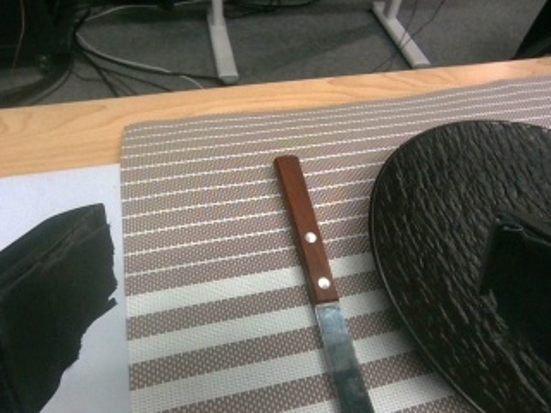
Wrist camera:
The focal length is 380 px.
[request] How far into the scene is pixel (534, 92), counting from the camera?
A) 8.0 inches B) 13.2 inches
[reply] B) 13.2 inches
[request] In this picture, how far from the camera is the knife located at (315, 258)?
A) 7.9 inches B) 15.4 inches
[reply] A) 7.9 inches
[request] Work out which of pixel (328, 93) and pixel (241, 343) is closer to the camera.
A) pixel (328, 93) B) pixel (241, 343)
[reply] B) pixel (241, 343)
